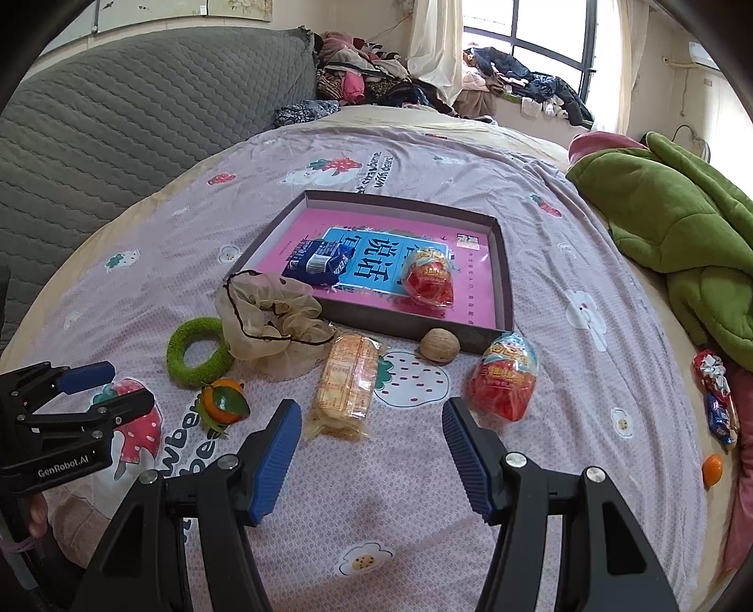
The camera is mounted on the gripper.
**Which border of the frame, right or left, lies nearest the red snack bag @ column 504, row 382?**
right

**Suppose the blue packet @ column 320, row 261 gets towed away from the walnut. Which side of the blue packet @ column 320, row 261 is at the front, right or left?**
left

**To make the blue packet @ column 320, row 261's bounding box enclose the walnut as well, do you extend it on the left or right side?**
right

**If this photo were printed as a transparency, would the red snack bag @ column 504, row 382 appear on the right or left when viewed face-up?**
right

**Should the camera swing left or right to carry the shallow box @ column 504, row 269 away from the centre of the view?**
left

